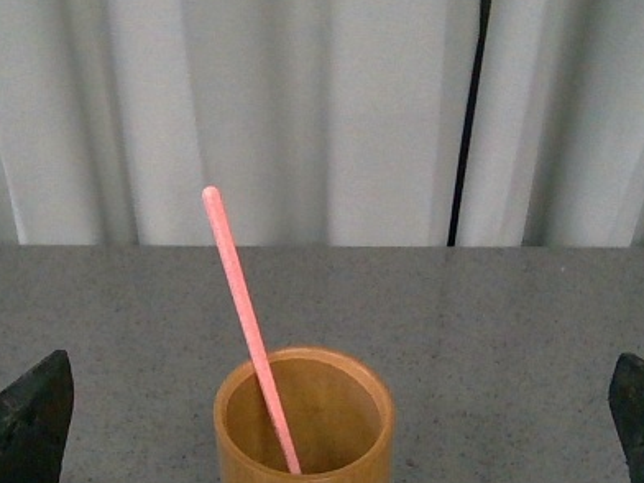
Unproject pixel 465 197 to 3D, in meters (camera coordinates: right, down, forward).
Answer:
(0.143, -0.044, 0.668)

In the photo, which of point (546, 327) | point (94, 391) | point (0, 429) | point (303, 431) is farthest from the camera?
point (546, 327)

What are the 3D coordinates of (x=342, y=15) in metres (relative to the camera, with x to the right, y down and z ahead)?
(0.017, -0.191, 0.549)

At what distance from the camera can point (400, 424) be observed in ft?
1.522

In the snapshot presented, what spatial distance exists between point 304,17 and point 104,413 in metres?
0.371

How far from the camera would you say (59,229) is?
2.155 ft

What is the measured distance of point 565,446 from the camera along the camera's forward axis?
45.0 cm

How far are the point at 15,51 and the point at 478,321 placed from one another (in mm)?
460

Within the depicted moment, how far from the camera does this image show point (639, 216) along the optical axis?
680 mm

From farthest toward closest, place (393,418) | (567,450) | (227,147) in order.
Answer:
(227,147) → (567,450) → (393,418)

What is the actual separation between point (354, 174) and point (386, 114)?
6.9cm

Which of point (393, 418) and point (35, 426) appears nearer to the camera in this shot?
point (35, 426)

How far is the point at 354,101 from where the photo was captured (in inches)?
23.17

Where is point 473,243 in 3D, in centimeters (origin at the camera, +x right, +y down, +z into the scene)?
(15.4, 0.2, 68.0)

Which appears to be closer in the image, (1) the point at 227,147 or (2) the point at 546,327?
(2) the point at 546,327

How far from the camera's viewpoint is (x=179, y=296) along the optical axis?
588 millimetres

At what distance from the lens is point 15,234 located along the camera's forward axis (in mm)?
673

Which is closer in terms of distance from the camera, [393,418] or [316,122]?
[393,418]

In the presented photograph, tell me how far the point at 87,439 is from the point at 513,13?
470mm

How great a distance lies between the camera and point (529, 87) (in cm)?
58.6

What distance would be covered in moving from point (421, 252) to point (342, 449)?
0.337m

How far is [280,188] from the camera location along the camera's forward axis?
669 millimetres

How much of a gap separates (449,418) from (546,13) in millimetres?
336
